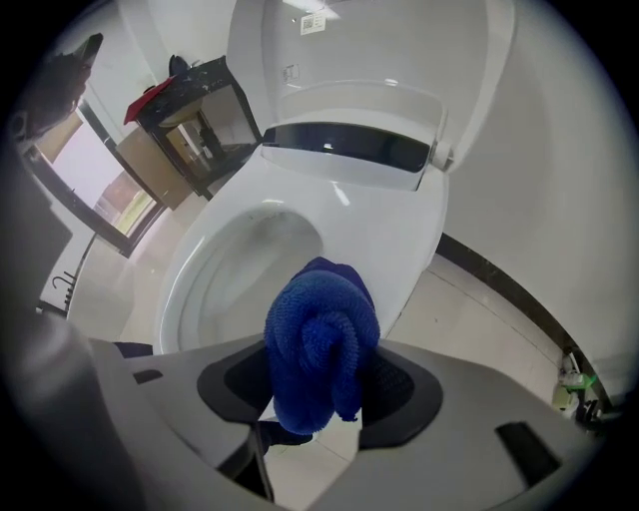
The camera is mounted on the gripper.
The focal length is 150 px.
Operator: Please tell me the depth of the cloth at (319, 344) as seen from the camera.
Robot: 7.3 cm
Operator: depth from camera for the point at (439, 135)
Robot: 13.3 cm
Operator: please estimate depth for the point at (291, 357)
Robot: 7.5 cm
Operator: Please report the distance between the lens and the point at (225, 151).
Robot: 76.2 cm
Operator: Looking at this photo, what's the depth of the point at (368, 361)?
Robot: 7.6 cm
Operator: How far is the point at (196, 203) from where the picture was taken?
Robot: 126.3 cm
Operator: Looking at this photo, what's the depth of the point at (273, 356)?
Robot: 7.7 cm
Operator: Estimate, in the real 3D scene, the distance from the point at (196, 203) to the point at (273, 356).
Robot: 183.8 cm
